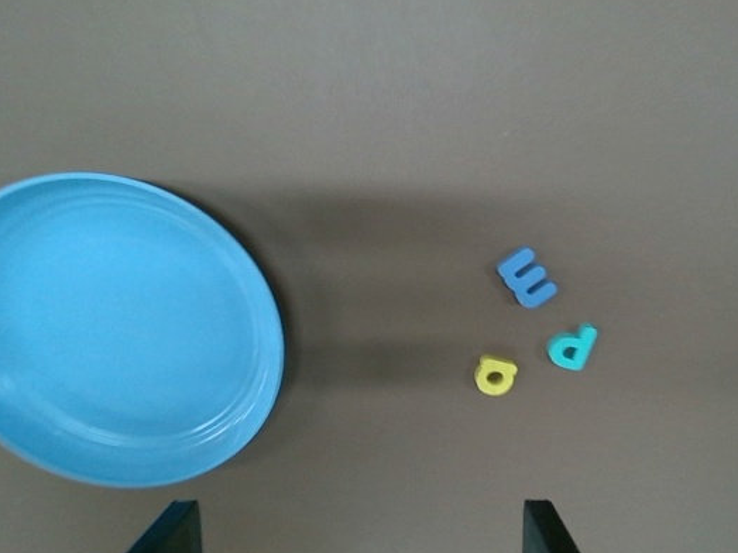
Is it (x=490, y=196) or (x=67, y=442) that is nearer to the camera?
(x=490, y=196)

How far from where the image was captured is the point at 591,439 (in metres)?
0.374

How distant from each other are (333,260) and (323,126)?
0.255ft

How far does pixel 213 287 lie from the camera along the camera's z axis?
0.330 metres

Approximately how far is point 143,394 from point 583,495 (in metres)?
0.316

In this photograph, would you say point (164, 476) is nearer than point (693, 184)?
No

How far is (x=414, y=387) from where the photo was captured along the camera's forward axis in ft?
1.181

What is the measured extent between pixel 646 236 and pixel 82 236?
33.7cm

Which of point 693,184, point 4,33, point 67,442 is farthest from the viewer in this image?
point 67,442

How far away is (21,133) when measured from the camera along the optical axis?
0.311 meters

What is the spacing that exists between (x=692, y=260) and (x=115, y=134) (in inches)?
13.92

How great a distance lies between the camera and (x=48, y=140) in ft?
1.025

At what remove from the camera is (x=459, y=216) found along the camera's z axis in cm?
32.8

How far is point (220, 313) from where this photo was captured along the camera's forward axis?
33.4cm

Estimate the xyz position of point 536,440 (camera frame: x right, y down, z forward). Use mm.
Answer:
(118, 116, 373)

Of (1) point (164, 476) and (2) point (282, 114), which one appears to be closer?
(2) point (282, 114)

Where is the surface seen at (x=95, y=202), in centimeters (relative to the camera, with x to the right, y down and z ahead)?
(-15.1, -4.1, 31.1)

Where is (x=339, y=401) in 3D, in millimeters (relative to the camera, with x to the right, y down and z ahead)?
(-19, 83, 362)

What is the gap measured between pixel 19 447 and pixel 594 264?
0.376 m

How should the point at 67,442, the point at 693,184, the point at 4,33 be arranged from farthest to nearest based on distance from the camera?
the point at 67,442 > the point at 693,184 > the point at 4,33

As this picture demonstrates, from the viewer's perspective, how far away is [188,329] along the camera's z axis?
337 mm

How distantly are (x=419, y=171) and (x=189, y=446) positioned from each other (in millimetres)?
226

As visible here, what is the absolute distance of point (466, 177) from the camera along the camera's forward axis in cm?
32.1
